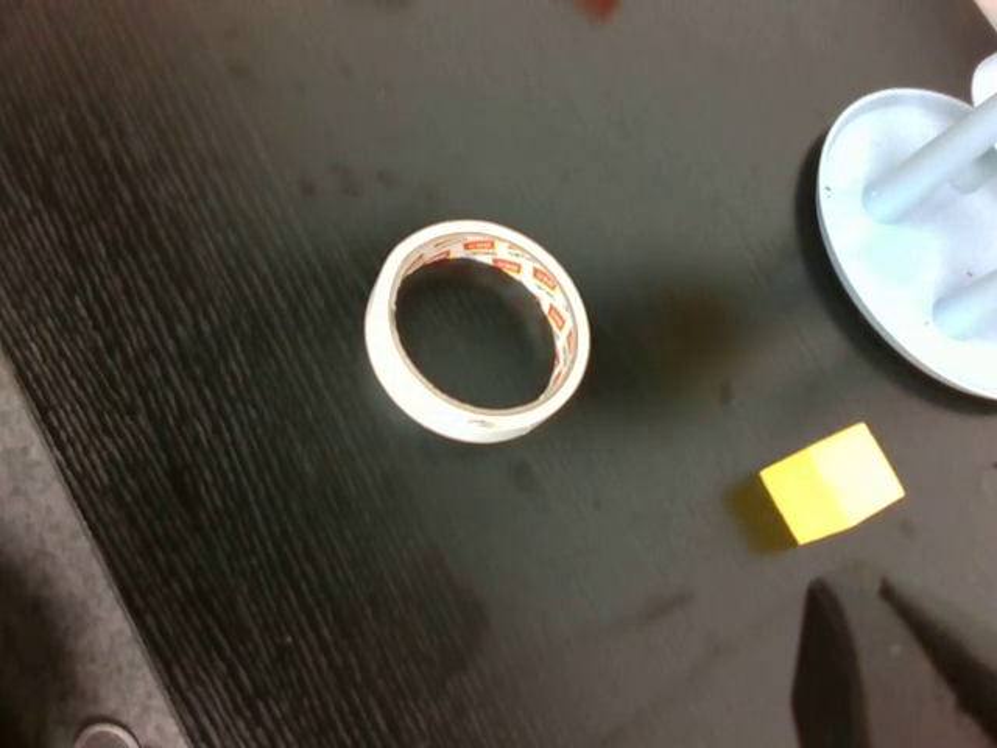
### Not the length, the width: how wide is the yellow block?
1.8 inches

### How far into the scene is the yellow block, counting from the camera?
14.7 inches

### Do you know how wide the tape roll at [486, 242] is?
3.5 inches

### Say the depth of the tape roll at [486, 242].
15.0 inches

